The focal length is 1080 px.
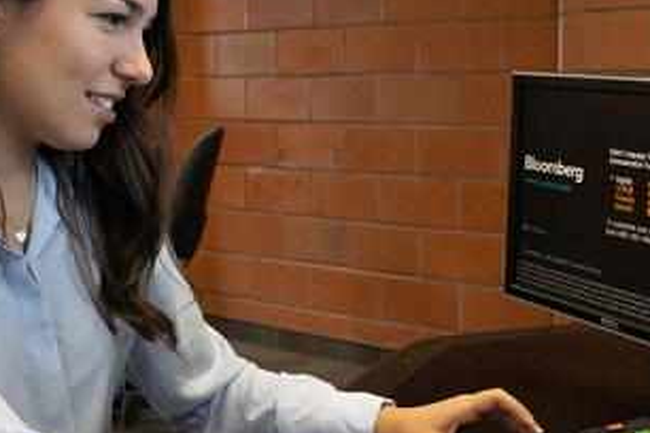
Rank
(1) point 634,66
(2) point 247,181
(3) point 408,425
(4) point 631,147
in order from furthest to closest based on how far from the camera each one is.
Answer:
1. (2) point 247,181
2. (1) point 634,66
3. (4) point 631,147
4. (3) point 408,425

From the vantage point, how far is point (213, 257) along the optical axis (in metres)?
4.21

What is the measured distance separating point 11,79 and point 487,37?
234 cm

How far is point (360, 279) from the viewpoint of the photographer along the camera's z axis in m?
3.72

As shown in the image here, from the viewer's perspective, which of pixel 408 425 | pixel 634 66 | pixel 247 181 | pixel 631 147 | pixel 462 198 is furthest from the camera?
pixel 247 181

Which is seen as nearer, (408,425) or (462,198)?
(408,425)

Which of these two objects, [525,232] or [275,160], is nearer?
[525,232]

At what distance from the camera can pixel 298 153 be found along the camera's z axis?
12.7 feet

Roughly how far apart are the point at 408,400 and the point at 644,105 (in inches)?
17.8

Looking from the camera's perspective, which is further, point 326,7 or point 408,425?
point 326,7

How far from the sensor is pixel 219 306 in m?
4.22

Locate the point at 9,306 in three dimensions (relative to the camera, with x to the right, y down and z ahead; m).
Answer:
(-0.33, 0.09, 1.13)

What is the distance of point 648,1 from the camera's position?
280 cm

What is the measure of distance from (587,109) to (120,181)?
59 cm

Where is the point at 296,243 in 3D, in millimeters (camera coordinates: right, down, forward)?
(-103, 95, 3909)

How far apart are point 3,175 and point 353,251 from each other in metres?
2.57

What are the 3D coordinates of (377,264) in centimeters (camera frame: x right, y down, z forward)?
(18, 16, 366)

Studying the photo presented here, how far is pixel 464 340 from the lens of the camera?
1.52m

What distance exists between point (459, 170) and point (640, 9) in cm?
81

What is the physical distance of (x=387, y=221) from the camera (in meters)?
3.62

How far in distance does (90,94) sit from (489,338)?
0.69 m

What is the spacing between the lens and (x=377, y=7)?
3.55 m

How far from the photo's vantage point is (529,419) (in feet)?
3.66
